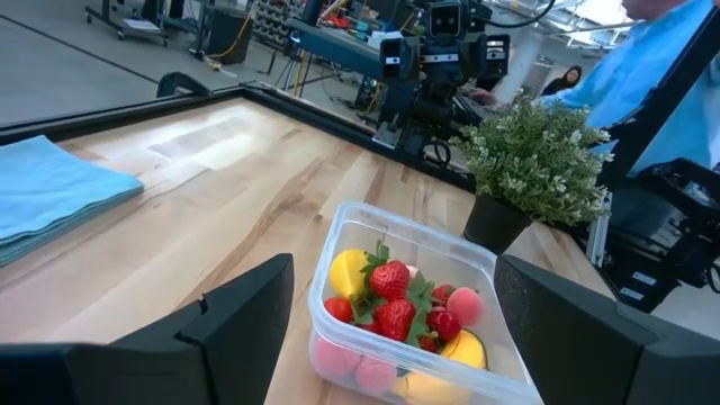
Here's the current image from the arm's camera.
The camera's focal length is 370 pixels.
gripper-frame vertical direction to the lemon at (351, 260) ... down
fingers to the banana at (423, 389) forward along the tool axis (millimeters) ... 94
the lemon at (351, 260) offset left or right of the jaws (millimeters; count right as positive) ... -21
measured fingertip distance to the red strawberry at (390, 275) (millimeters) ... 189
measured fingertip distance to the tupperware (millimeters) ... 275
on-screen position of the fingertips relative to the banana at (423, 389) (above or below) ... above
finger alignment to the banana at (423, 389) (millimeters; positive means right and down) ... 31, 147
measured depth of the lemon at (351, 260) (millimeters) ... 317
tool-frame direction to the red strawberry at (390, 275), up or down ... down
